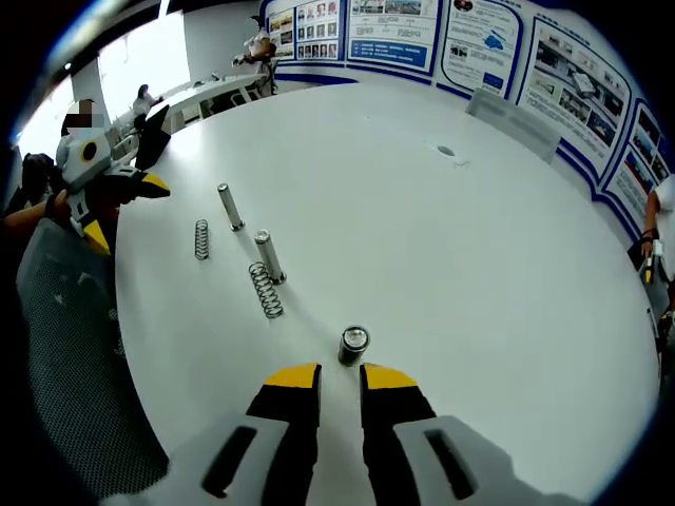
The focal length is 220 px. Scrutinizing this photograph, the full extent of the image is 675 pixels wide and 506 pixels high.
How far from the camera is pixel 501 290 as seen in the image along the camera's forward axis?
0.196m

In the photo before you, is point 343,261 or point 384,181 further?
point 384,181

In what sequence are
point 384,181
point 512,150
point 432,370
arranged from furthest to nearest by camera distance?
point 512,150 → point 384,181 → point 432,370

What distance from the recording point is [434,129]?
1.530 feet

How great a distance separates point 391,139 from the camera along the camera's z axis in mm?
389

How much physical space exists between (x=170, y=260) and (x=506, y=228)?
445 mm

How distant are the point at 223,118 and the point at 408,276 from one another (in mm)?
690

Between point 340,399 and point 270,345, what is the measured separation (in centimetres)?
6.8

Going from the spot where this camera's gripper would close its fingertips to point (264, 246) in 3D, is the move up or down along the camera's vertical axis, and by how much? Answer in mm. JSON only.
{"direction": "up", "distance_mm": 72}

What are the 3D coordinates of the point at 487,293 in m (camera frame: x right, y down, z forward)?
(0.152, 0.035, 0.194)

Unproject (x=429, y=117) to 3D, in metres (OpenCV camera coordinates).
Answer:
(0.266, -0.431, 0.534)

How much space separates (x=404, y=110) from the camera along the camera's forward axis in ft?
1.817

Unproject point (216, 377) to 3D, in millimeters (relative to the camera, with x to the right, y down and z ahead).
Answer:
(-100, 95, 140)

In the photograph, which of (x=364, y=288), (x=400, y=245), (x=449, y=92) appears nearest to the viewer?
(x=364, y=288)

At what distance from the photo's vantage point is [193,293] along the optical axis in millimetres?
182

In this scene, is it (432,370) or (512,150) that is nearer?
(432,370)

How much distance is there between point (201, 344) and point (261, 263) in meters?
0.095

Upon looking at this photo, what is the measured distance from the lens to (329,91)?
0.681 meters

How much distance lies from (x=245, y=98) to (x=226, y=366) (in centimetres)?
226.5

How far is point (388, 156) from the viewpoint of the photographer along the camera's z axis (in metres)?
0.342

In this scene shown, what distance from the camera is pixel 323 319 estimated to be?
6.93 inches

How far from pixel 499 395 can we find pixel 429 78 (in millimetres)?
2427

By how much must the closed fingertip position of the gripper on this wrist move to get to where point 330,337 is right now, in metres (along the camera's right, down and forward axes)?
(-0.013, -0.001, 0.042)

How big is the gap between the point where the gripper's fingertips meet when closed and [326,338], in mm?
44

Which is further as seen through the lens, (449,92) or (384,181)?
(449,92)

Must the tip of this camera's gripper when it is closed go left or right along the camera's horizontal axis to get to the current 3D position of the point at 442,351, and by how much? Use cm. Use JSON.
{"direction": "right", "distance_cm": 8.0}

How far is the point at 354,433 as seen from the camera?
123 millimetres
